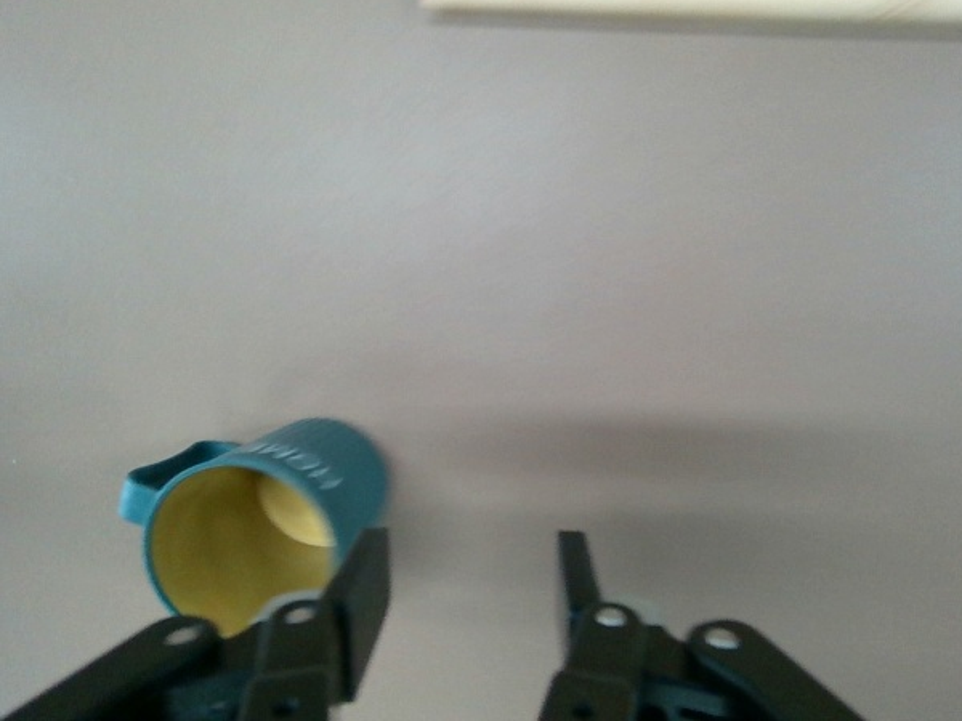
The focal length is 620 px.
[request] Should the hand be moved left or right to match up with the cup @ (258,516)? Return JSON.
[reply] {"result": "left"}
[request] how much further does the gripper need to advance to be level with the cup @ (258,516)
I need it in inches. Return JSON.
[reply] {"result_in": 6}
